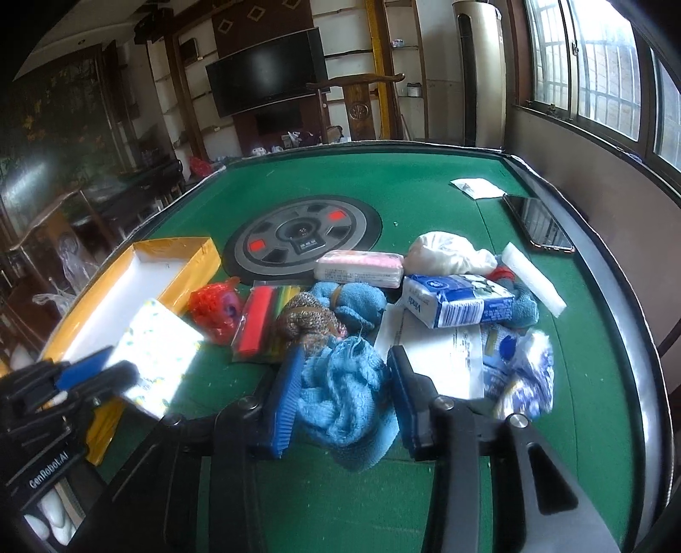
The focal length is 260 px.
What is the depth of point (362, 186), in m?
0.45
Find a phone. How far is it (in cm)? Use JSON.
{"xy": [542, 231], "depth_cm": 28.0}
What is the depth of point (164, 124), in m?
2.16
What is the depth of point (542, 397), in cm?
11.7
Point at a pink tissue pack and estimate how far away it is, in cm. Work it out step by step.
Location: (379, 269)
Edges: (316, 263), (403, 271)
Apparent span = √((403 − 316)² + (271 − 263)²) = 87 px
True span ≈ 7.7 cm
Depth = focal length × true span / apparent span = 260 × 7.7 / 87 = 23.0 cm
